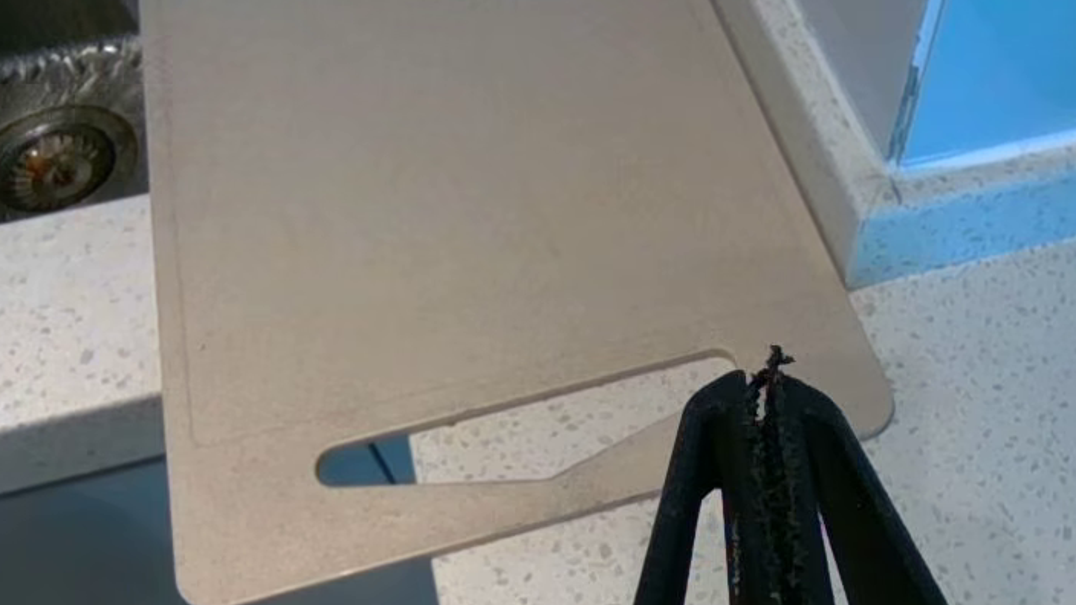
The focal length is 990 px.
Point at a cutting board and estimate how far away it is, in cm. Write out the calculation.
Position in the image: (482, 222)
Opposite edges: (156, 266), (758, 111)
Size in pixels = √((758 − 156)² + (266 − 111)²) = 622 px
Real size ≈ 24.5 cm
Distance from the camera = focal length × real size ÷ size in pixels = 990 × 24.5 ÷ 622 = 39.0 cm
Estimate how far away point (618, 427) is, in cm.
34.2
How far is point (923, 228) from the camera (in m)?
0.345
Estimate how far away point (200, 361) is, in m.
0.358
